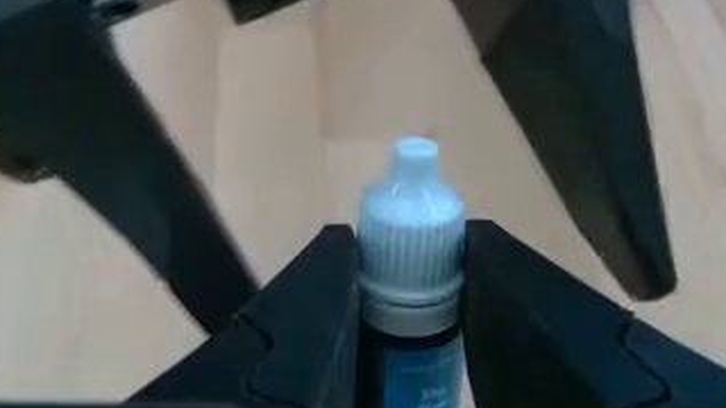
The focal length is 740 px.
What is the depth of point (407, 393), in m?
0.103
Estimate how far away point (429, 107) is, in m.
0.326
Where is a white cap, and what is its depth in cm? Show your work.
Location: (414, 211)
Edges: (411, 139), (411, 336)
Span in pixels = 336 - 139 = 197 px
Physical span ≈ 2.7 cm
Distance = focal length * physical span / span in pixels = 740 * 2.7 / 197 = 10.1 cm
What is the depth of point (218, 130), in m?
0.328
